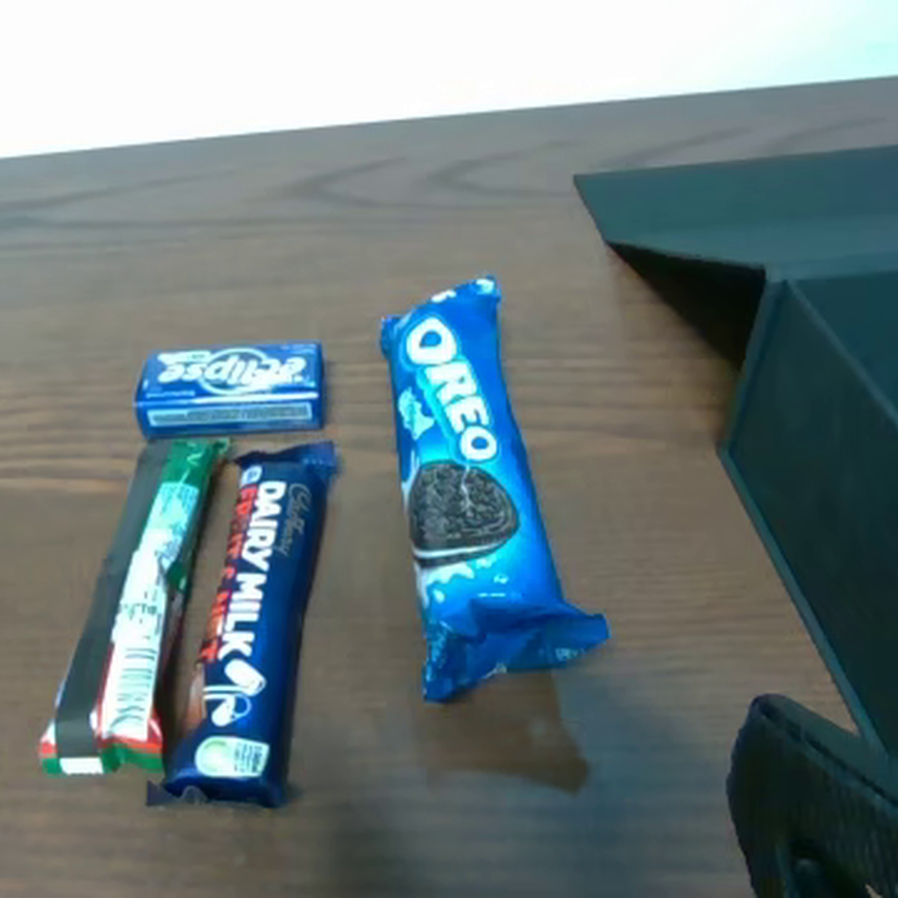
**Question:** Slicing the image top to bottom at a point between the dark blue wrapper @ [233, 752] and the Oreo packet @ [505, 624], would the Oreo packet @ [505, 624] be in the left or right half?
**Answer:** right

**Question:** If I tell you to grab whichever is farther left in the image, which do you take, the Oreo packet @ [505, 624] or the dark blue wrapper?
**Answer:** the dark blue wrapper

